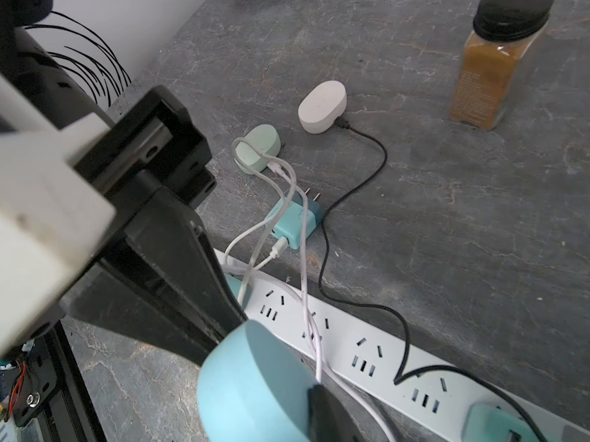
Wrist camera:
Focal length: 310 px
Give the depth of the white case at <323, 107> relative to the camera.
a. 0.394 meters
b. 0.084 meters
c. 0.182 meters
a.
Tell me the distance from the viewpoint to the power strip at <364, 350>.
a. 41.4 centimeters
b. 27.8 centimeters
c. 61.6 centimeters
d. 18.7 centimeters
b.
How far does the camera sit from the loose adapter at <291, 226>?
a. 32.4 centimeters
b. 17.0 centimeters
a.
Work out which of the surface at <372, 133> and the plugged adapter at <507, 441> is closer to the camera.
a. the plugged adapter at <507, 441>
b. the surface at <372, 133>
a.
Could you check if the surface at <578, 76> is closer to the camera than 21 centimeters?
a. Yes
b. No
b.
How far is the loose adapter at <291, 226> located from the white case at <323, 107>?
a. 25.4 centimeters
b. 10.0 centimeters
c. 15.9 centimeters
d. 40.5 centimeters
c.
